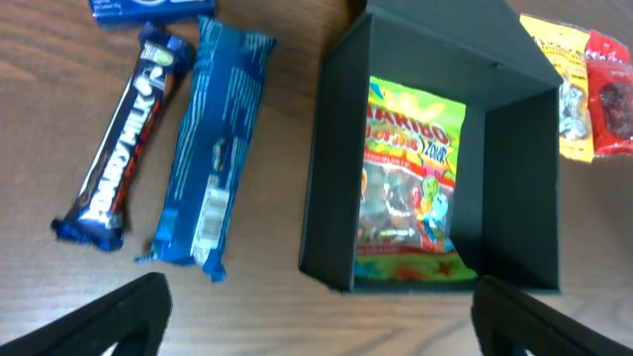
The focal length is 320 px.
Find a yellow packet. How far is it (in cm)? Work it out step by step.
Pixel: (561, 40)
Endpoints: (553, 23), (593, 154)
Apparent size = √((593 − 553)² + (154 − 23)²) = 137 px
Real size ≈ 16.6 cm
Depth = focal length × real size / apparent size = 320 × 16.6 / 137 = 38.8 cm
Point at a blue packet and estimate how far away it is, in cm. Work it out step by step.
Pixel: (233, 50)
Endpoints: (182, 264), (241, 32)
Apparent size = √((241 − 182)² + (264 − 32)²) = 239 px
Real size ≈ 15.7 cm
Depth = focal length × real size / apparent size = 320 × 15.7 / 239 = 21.0 cm
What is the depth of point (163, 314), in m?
0.096
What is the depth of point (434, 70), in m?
0.272
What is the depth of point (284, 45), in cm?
26.9
